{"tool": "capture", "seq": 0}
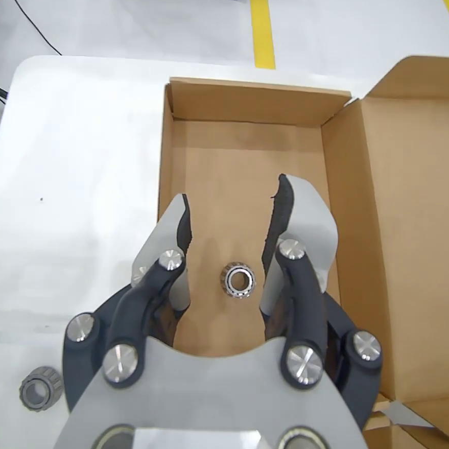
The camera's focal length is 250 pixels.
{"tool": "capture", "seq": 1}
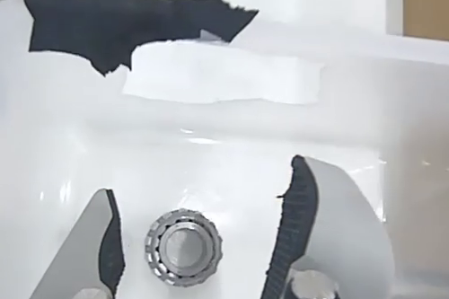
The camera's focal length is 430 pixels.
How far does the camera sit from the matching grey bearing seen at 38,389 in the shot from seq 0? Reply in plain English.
Somewhere near 0.218 metres.
